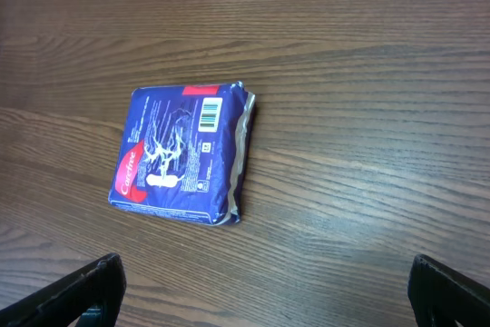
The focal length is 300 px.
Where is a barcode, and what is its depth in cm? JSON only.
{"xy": [211, 103], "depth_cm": 26.7}
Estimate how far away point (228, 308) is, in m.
0.28
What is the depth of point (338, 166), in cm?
27.6
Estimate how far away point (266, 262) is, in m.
0.28
